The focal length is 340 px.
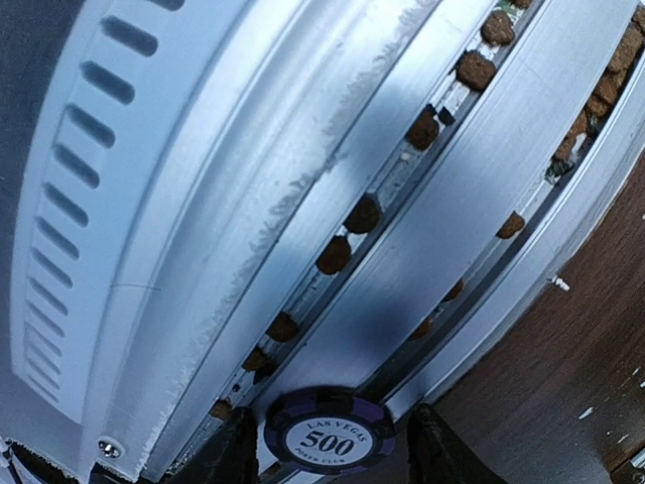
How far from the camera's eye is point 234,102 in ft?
0.202

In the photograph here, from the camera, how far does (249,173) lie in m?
0.067

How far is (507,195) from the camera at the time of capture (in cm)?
6.7

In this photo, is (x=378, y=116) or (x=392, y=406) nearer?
(x=378, y=116)

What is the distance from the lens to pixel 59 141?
6.3cm

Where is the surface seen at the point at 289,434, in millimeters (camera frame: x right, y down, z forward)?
(-11, 56, 88)

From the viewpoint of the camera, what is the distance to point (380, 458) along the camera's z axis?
0.299 ft

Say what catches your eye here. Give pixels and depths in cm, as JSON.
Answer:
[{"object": "aluminium rail", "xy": [201, 151], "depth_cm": 6.5}]

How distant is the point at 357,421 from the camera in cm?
8.5

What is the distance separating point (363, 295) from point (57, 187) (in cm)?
8.1

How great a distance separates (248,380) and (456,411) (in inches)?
2.50

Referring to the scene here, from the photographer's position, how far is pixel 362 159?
66mm

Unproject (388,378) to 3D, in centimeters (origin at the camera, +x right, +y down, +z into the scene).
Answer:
(1.7, 3.8, 8.8)

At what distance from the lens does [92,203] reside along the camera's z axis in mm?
68

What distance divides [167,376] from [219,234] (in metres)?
0.049

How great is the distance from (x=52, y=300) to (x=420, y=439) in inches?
4.50
